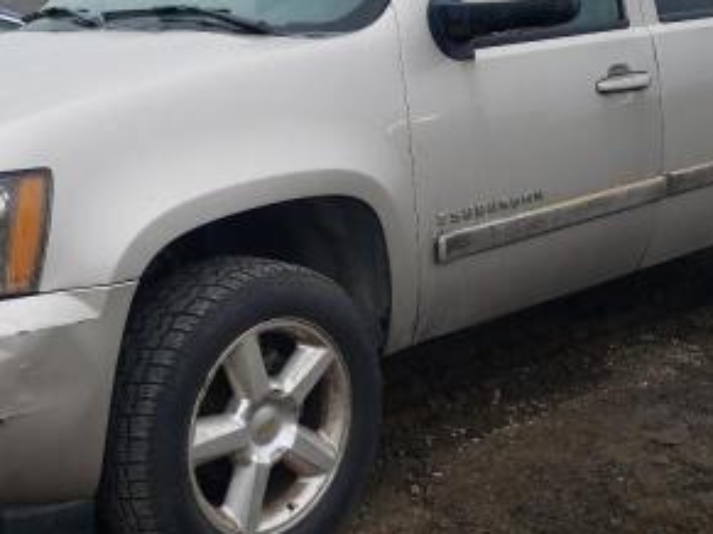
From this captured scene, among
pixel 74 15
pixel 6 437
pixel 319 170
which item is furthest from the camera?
pixel 74 15

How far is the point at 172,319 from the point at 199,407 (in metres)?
0.27

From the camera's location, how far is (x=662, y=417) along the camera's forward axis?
4428 millimetres

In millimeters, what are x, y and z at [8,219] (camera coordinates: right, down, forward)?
(-742, -102, 2713)

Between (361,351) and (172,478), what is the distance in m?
0.66

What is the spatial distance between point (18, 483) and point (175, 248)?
2.48 feet

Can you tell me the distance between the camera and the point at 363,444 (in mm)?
3444

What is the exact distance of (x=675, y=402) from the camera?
4.58m

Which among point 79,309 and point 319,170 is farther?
point 319,170

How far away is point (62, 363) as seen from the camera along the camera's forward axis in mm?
2740

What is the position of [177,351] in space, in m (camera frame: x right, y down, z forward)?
(-0.41, 0.19, 2.93)

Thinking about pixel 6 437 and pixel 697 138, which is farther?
pixel 697 138

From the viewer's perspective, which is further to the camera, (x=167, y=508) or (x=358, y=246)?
(x=358, y=246)

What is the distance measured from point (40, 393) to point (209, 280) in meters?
0.53

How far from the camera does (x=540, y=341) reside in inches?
206

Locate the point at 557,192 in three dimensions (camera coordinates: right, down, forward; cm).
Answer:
(62, -23, 402)

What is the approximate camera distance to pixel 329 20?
3542 millimetres

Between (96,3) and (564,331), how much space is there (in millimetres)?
2365

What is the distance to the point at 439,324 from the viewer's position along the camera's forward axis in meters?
3.84

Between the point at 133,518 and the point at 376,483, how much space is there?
3.61 feet

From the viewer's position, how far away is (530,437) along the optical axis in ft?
13.9

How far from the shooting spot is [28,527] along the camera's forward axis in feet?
9.56

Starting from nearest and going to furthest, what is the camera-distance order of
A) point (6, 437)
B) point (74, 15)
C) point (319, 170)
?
point (6, 437) < point (319, 170) < point (74, 15)
